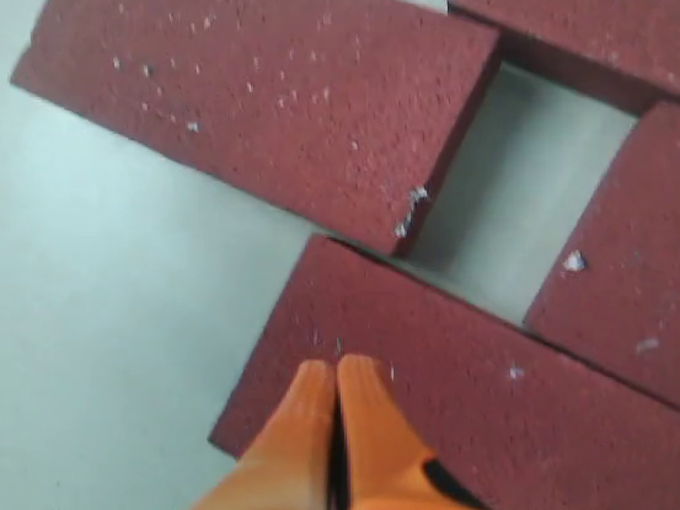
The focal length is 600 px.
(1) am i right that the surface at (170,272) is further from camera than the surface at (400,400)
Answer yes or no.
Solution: Yes.
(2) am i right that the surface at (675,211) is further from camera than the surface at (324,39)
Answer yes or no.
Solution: No.
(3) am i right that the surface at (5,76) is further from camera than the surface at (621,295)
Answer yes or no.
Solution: Yes.
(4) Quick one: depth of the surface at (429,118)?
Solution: 28.6 cm or so.
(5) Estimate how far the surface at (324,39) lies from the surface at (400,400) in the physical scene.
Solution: Estimated: 17.9 cm.
